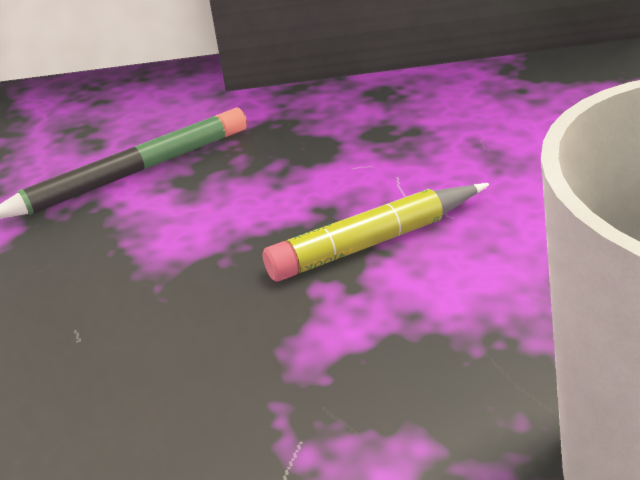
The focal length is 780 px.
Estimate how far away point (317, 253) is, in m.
0.259
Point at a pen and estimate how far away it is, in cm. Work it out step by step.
Location: (122, 164)
Edges: (117, 153), (126, 176)
Size in pixels = √((126 - 117)² + (176 - 153)²) = 25 px
True size ≈ 1.0 cm
Distance from the camera = focal length × true size / size in pixels = 780 × 1.0 / 25 = 31.2 cm
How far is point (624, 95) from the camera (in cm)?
16.1
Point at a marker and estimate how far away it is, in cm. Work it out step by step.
Location: (363, 230)
Edges: (371, 210), (382, 241)
Size in pixels = √((382 - 371)² + (241 - 210)²) = 33 px
True size ≈ 1.1 cm
Distance from the camera = focal length × true size / size in pixels = 780 × 1.1 / 33 = 26.0 cm
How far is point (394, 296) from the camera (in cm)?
25.0
